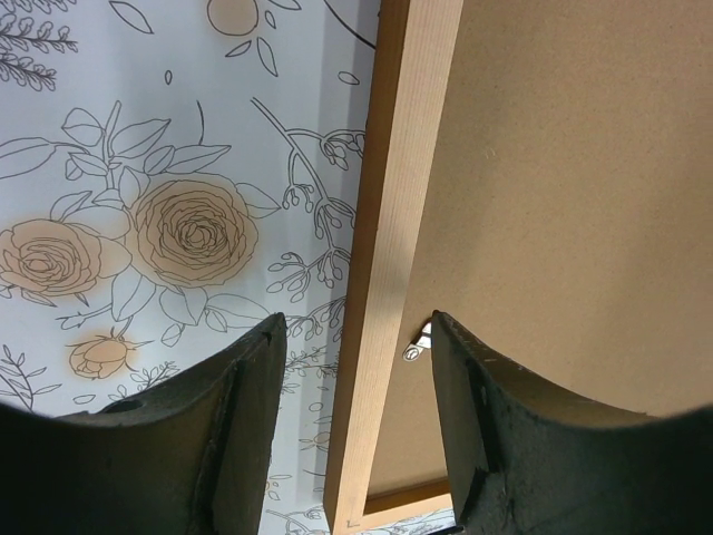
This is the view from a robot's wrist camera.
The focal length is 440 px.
Operator: how much further is the point at [660, 404] than the point at [656, 301] from the cam
(in cm) No need to be exact. Write numbers in words.
Robot: Six centimetres.
Operator: how much further is the small metal clip @ [418, 347] than the point at [194, 62] from the cam
(in cm) No need to be exact. Write numbers in words.
Robot: Seven centimetres.
Operator: how much further is the point at [363, 499] than the point at [357, 418] from the cam
(in cm) No need to be exact. Write numbers in words.
Robot: Three centimetres.
